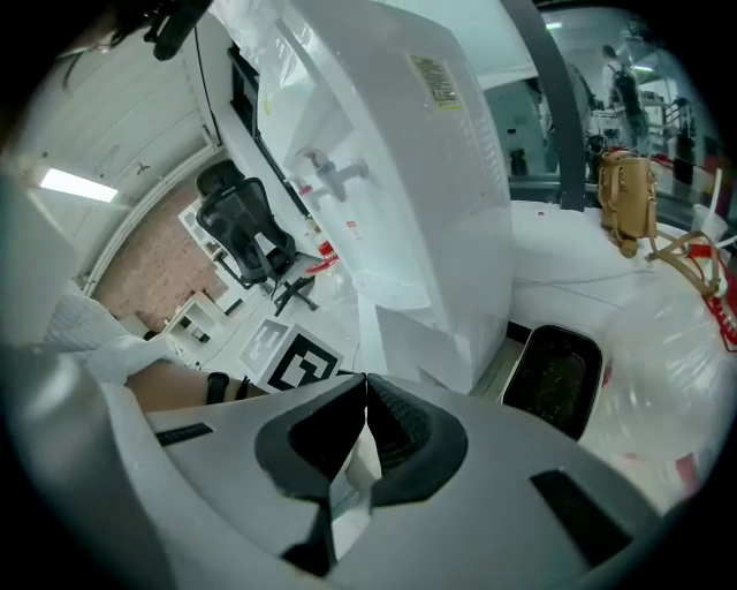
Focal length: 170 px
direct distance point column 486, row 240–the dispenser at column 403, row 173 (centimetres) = 19.0
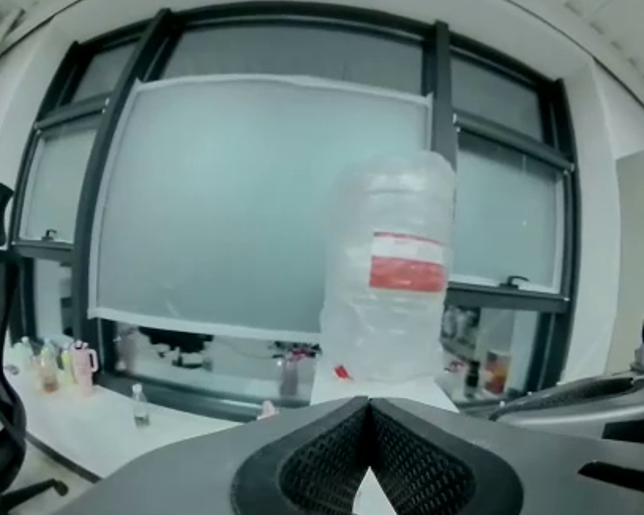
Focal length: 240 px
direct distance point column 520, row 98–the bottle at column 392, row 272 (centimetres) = 166.7
